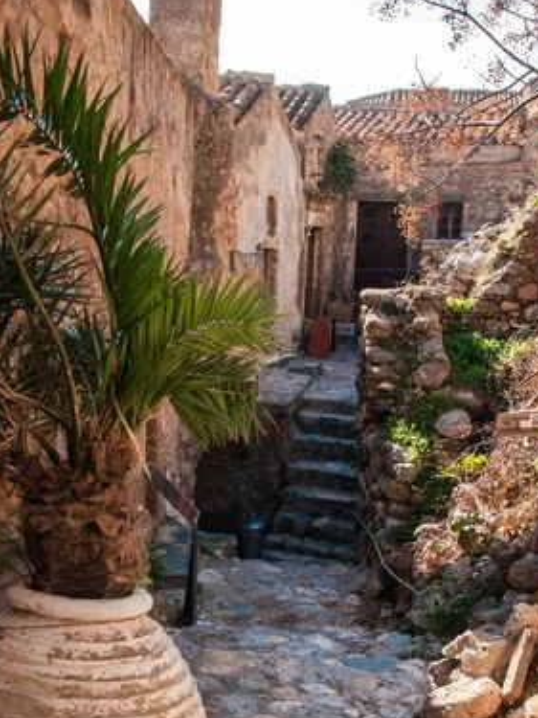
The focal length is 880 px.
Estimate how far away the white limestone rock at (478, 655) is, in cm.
402.0
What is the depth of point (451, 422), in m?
6.941
